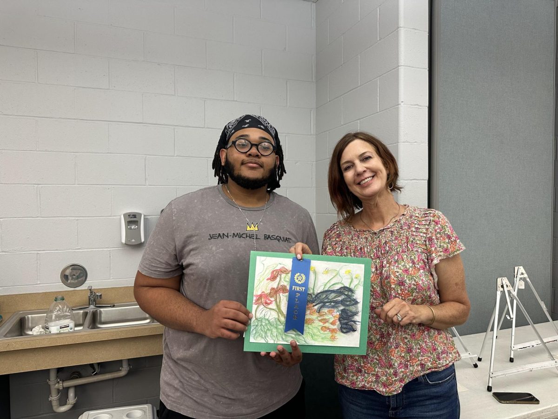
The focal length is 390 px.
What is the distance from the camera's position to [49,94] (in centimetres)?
236

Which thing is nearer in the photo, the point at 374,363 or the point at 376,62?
the point at 374,363

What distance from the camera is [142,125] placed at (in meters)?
2.54

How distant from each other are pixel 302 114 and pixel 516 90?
54.2 inches

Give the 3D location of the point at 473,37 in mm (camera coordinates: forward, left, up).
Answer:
(2244, -1109, 981)

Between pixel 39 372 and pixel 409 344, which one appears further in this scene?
pixel 39 372

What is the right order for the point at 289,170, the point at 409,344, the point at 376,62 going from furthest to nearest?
the point at 289,170 > the point at 376,62 > the point at 409,344

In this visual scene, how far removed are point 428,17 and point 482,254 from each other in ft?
4.49

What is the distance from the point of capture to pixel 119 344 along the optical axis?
2080mm

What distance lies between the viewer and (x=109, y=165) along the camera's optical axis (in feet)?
8.13

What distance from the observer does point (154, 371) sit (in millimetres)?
2609

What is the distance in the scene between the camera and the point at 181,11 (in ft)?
8.56

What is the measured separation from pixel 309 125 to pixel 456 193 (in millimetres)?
1202

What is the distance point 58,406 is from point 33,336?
2.21 ft

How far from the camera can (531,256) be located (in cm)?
244

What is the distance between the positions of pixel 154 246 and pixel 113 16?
1.83 meters

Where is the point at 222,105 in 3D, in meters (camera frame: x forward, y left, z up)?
(2.71, 0.39, 0.71)

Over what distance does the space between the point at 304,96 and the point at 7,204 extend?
2064 millimetres

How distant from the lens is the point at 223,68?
2.72 metres

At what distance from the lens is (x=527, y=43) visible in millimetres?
2377

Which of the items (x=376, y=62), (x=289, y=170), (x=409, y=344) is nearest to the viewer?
(x=409, y=344)

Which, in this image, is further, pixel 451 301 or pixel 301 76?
pixel 301 76

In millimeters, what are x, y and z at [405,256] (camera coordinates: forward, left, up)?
(1298, -416, -154)
